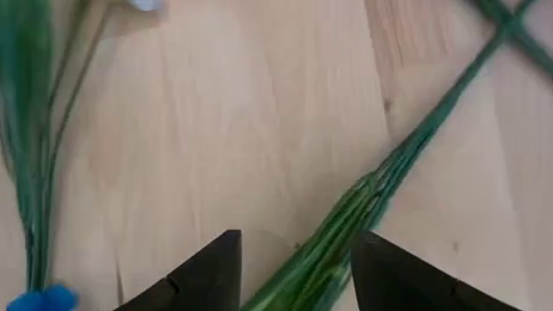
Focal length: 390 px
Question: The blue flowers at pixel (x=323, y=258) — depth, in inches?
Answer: 6.5 in or so.

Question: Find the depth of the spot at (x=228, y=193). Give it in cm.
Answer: Roughly 17.9 cm.

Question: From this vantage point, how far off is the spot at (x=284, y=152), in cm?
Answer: About 17.9 cm.

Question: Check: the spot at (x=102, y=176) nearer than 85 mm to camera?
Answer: no

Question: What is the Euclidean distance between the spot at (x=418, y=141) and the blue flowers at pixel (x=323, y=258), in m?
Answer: About 0.067 m.

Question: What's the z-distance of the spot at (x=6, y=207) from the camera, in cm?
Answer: It's about 18.0 cm away.

